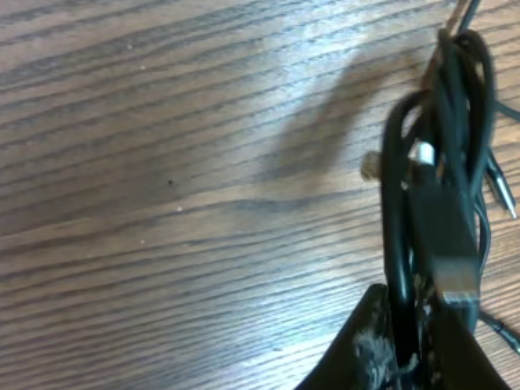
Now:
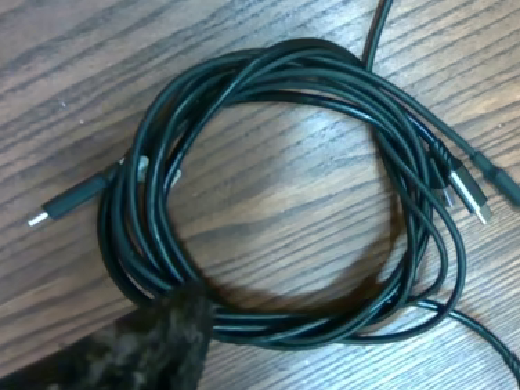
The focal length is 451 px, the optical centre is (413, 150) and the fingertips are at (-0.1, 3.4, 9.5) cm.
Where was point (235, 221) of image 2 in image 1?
[267, 197]
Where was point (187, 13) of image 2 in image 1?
out of view
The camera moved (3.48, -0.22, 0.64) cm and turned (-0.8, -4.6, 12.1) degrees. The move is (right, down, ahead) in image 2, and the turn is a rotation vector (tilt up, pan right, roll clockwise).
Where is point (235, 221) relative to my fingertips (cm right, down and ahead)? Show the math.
Same point in image 1: (267, 197)
Lens distortion: small
Without the rotation = (267, 197) rotated by (0.8, 4.6, -12.1) degrees = (318, 215)
Shift in x = 318 - 235 = 83 px
Pixels from centre = 318 - 413 = -95 px
Depth = (focal length · move right - pixels from centre · move ahead) / shift = (451 · 3.48 - (-95) · 0.64) / 83 = (1569.48 - (-60.8)) / 83 = 1630.28 / 83 = 19.6 cm
Right of the camera = (x - centre x) · depth / focal length = (235 - 413) · 19.6 / 451 = -7.7 cm
Down from the camera = (y - centre y) · depth / focal length = (221 - 150) · 19.6 / 451 = 3.1 cm
Offset = (right, down, depth) - fingertips = (-7.7, 3.1, 19.6) - (-0.1, 3.4, 9.5) = (-7.6, -0.3, 10.1) cm
Is that point where the fingertips would close? no
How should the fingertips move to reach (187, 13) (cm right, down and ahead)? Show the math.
Same point in image 1: out of view, so can't triangulate
Depth by eye ≈ 18.3 cm
Right of the camera = (x - centre x) · depth / focal length = (187 - 413) · 18.3 / 451 = -9.2 cm
Down from the camera = (y - centre y) · depth / focal length = (13 - 150) · 18.3 / 451 = -5.6 cm
Offset = (right, down, depth) - fingertips = (-9.2, -5.6, 18.3) - (-0.1, 3.4, 9.5) = (-9.1, -9.0, 8.8) cm
Is that point where the fingertips would close? no
